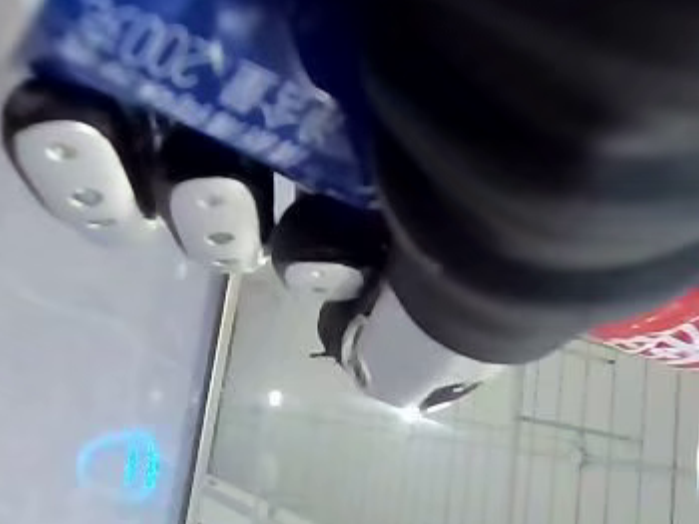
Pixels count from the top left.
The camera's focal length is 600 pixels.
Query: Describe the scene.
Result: Black robotic fingers with pale tips are next to a shiny blue item with pale printing on it. A large, dark, rounded shape fills the upper right, with something red and white at the right edge. Behind them are a pale grey surface and a greenish-grey area with thin lines.
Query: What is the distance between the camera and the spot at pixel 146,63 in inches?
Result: 3.2 inches
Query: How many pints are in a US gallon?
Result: There are 8 pints in a US gallon.
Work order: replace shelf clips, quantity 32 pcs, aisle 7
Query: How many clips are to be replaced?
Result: 32 pcs
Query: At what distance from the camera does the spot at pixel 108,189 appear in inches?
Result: 3.7 inches
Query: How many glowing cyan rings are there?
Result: There is one glowing cyan ring.
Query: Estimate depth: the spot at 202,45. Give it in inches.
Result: 3.2 inches
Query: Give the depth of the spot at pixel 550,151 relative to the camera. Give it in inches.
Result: 2.7 inches
